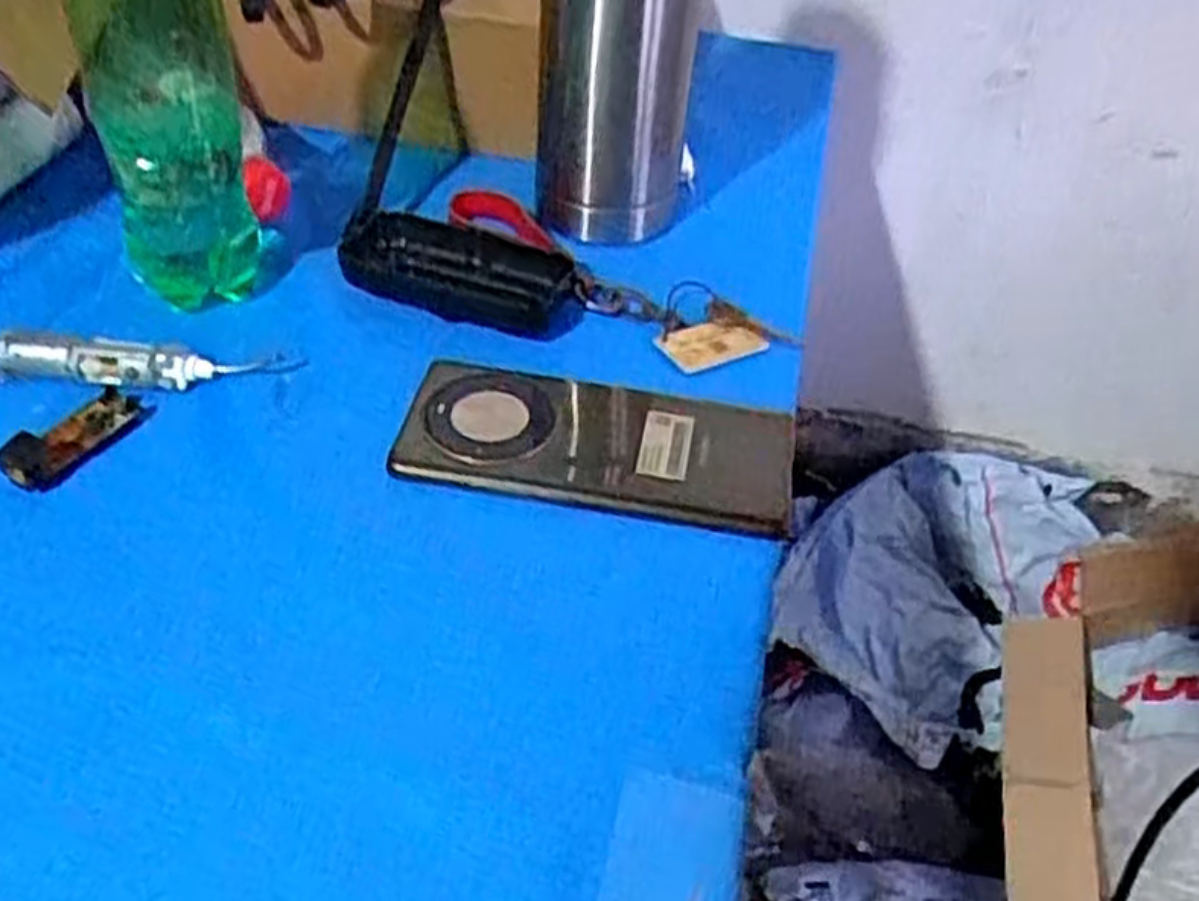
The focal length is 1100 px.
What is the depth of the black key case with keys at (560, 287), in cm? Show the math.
Edges: (342, 235), (790, 340)
Actual size across the line of sight: about 23.0 cm
Size in the image = sqrt((790 - 342)^2 + (340 - 235)^2) = 460 px
Distance = focal length * actual size / size in the image = 1100 * 23.0 / 460 = 55.0 cm
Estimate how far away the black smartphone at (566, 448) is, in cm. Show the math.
Edges: (405, 414), (790, 476)
Actual size across the line of sight: about 16.6 cm
Size in the image = sqrt((790 - 405)^2 + (476 - 414)^2) = 390 px
Distance = focal length * actual size / size in the image = 1100 * 16.6 / 390 = 46.8 cm
